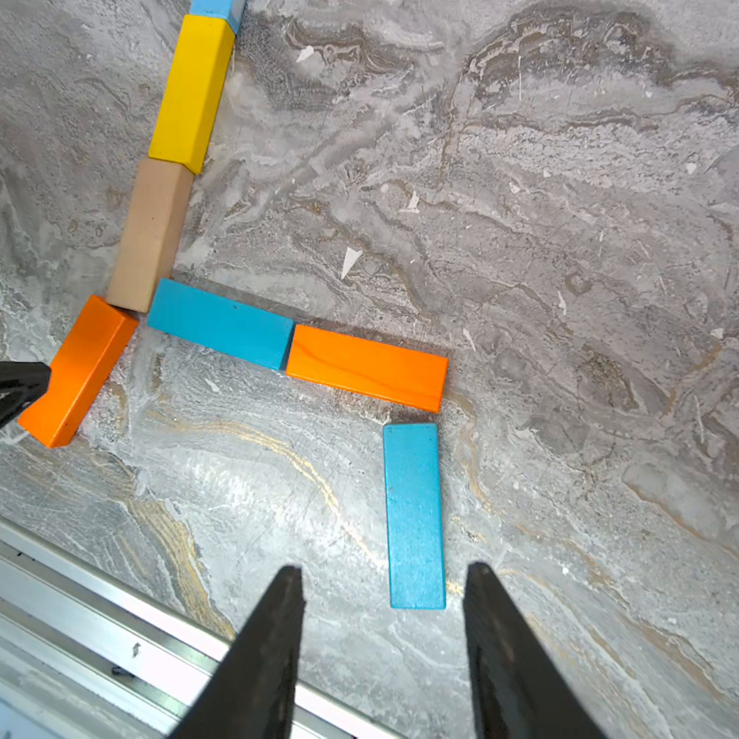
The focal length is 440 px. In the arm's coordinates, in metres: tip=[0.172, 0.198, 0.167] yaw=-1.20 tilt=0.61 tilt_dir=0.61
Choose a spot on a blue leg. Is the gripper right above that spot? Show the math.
Blue leg: at (414, 518)
Going straight down, the gripper lands at: (434, 478)
Gap right in the picture ≈ -0.010 m
Gap up in the picture ≈ -0.021 m
Picture right, in the arm's axes = (cos(yaw), sin(yaw)) = (cos(-1.20), sin(-1.20)) = (0.362, -0.932)
Picture up, in the arm's axes = (-sin(yaw), cos(yaw)) = (0.932, 0.362)
Move = gap right · picture right + gap up · picture up = -0.010 · (0.362, -0.932) + (-0.021) · (0.932, 0.362) = (-0.023, 0.002) m
Goal = tip + move = (0.172, 0.198) + (-0.023, 0.002) = (0.149, 0.200) m
Length of the move = √((-0.023)² + 0.002²) = 0.023 m
Lined up (within 0.02 m)? 0.023 ≥ 0.02, so no
